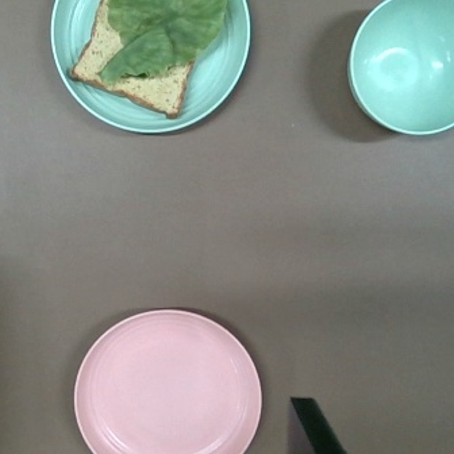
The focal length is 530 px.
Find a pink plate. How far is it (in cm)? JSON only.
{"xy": [166, 399], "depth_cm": 57.2}
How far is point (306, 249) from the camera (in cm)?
55.9
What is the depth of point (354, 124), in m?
0.547
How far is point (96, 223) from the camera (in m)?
0.560
